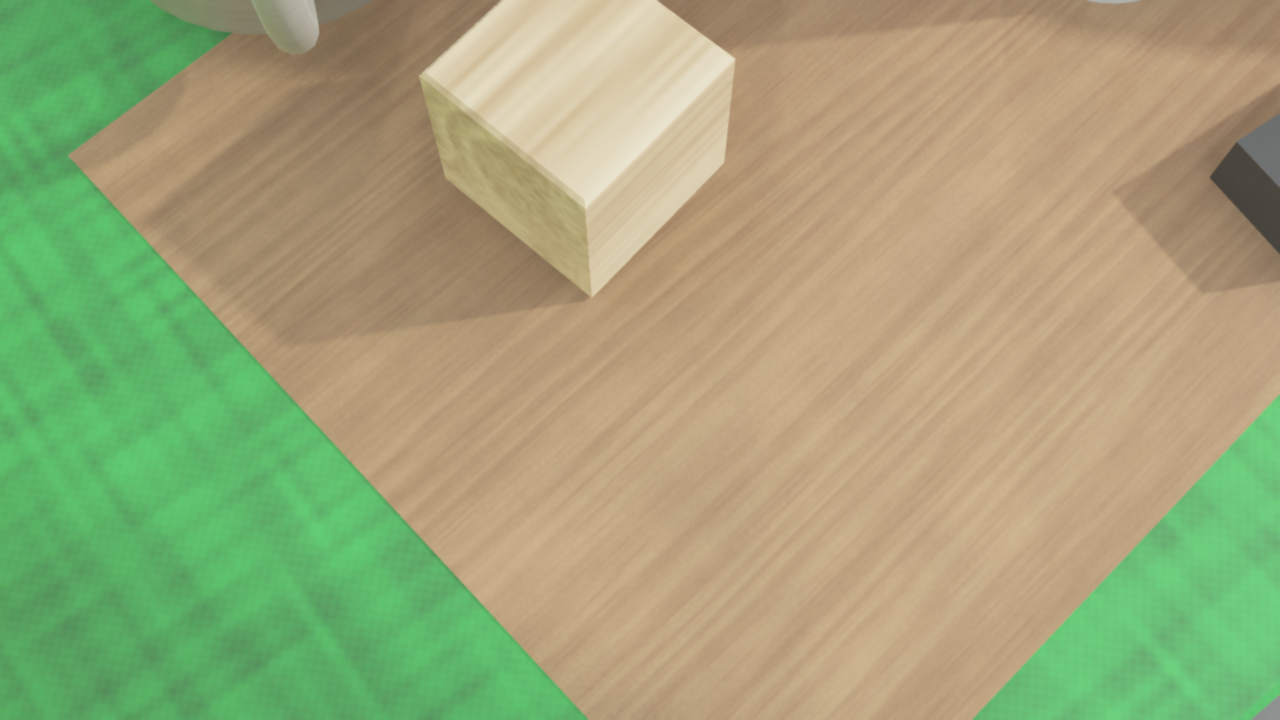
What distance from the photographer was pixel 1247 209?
0.334 meters

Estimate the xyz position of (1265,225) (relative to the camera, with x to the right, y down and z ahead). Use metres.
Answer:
(0.142, -0.030, 0.332)

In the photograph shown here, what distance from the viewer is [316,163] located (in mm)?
342

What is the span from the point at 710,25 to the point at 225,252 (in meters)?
0.127

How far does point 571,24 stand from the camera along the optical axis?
302 millimetres

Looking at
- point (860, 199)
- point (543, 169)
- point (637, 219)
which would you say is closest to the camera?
point (543, 169)

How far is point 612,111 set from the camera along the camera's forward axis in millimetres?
294

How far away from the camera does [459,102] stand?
295 mm

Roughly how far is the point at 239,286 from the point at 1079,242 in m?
0.191

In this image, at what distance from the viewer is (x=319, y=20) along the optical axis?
13.93 inches

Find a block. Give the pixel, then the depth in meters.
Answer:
[581,124], 0.293 meters

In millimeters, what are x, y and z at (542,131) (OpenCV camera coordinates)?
(-19, -46, 293)

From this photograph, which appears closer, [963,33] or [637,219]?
[637,219]

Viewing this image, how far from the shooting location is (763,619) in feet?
0.994

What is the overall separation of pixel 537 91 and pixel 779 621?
11.9 cm

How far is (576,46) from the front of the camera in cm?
30.0

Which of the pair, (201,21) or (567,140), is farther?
(201,21)

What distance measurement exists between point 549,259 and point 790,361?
58 mm
